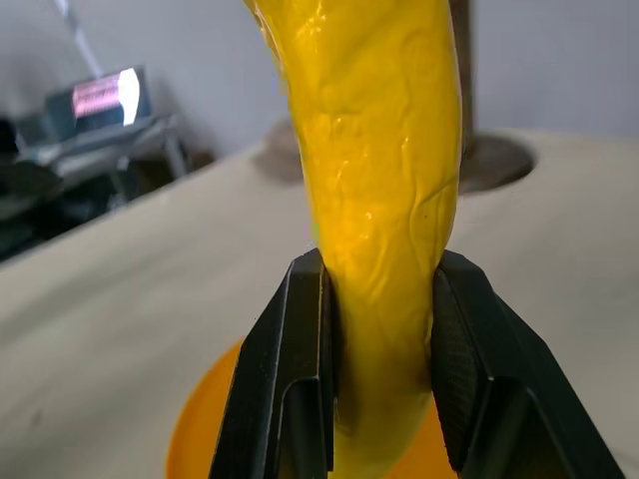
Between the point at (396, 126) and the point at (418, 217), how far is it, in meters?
0.015 m
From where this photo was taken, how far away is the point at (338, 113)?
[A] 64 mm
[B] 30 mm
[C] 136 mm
A
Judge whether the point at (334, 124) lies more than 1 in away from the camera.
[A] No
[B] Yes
B
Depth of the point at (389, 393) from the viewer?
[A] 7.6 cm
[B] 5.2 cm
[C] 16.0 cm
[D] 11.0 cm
A
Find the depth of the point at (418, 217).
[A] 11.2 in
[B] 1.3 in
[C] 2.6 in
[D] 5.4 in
C
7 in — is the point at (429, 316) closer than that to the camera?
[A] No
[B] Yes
B
